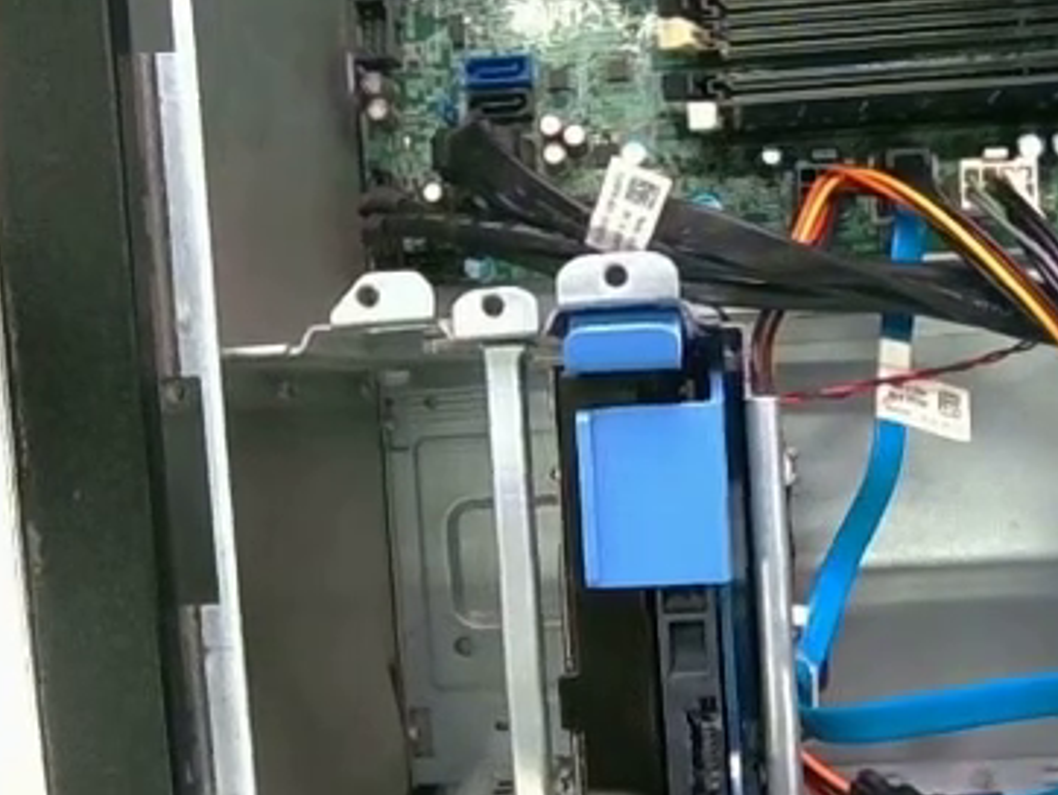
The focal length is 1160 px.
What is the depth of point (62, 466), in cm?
15.6
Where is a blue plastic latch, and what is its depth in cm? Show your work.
Pixel: (653, 463)
Edge pixels: (650, 405), (659, 586)
Size in the image = √((659 - 650)² + (586 - 405)²) = 181 px
Actual size ≈ 2.6 cm
Depth = focal length · actual size / size in the image = 1160 · 2.6 / 181 = 16.7 cm
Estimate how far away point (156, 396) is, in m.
0.159
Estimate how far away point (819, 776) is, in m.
0.228
